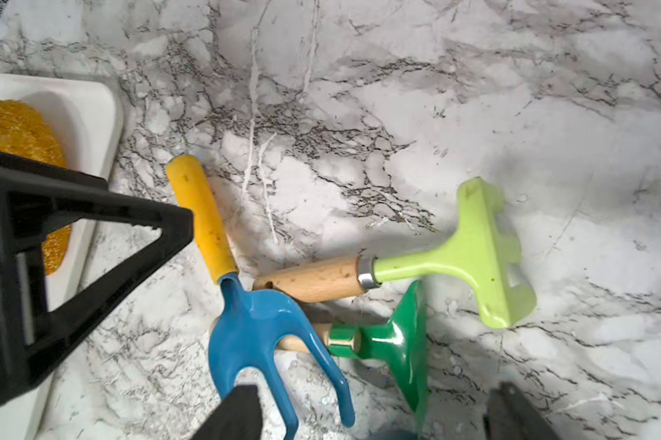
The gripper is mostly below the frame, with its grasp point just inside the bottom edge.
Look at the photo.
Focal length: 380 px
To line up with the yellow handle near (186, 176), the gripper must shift left.
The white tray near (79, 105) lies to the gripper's left.
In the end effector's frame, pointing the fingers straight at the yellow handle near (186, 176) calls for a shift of 139 mm left and 30 mm down.
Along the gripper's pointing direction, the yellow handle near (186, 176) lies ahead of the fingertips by 195 mm.
